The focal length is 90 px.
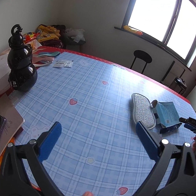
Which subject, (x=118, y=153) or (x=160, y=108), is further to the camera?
(x=160, y=108)

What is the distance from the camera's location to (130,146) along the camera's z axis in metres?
0.223

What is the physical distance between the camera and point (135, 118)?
0.273 meters

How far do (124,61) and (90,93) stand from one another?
1116 mm

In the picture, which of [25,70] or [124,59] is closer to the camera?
[25,70]

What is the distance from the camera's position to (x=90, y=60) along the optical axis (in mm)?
505

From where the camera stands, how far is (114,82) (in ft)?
1.316

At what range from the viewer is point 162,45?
3.351 ft

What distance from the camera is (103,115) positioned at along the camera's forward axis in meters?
0.277

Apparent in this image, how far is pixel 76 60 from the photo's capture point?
1.541 ft

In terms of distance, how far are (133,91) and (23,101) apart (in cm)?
44.2

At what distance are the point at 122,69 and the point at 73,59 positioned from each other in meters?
0.284

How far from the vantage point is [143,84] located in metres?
0.457

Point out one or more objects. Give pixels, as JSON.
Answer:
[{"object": "black gourd-shaped bottle", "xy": [21, 66]}]

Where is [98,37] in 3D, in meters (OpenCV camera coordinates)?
(0.007, -0.787, 1.024)

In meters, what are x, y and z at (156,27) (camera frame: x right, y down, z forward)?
(0.857, -1.043, 0.860)

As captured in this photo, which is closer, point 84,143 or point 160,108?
point 84,143

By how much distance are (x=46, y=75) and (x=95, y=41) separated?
0.997 metres
